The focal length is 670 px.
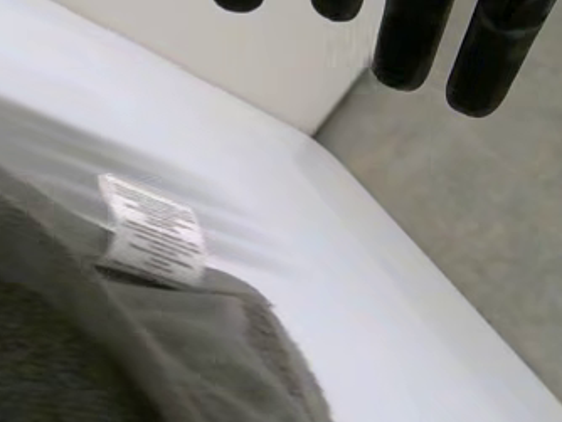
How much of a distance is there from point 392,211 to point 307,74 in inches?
7.37

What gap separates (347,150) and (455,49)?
0.17 metres

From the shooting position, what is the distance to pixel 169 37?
0.67 meters

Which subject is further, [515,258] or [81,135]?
[515,258]

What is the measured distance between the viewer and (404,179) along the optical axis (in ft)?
2.51

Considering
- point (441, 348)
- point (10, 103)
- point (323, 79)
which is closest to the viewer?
point (10, 103)

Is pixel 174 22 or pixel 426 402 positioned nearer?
pixel 426 402

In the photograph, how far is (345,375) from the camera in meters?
0.35

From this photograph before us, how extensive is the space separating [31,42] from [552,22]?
0.51 meters

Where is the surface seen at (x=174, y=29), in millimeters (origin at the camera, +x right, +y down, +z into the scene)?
(-108, -182, 669)

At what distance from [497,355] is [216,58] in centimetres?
40.6

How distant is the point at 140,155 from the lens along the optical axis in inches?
16.01

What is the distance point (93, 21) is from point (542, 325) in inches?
19.60

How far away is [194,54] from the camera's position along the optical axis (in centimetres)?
69.8

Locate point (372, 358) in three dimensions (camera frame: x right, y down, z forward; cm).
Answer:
(5.3, 8.7, 39.0)

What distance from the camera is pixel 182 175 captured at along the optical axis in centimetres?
42.6

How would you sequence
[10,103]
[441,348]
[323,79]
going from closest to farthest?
[10,103], [441,348], [323,79]

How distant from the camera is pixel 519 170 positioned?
678 mm

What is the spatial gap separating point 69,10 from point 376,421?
459mm

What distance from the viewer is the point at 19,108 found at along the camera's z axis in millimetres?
346

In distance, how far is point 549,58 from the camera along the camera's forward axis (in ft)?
2.27

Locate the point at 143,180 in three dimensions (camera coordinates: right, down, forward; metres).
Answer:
(-0.079, -0.017, 0.377)

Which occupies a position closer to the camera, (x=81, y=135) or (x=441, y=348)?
(x=81, y=135)
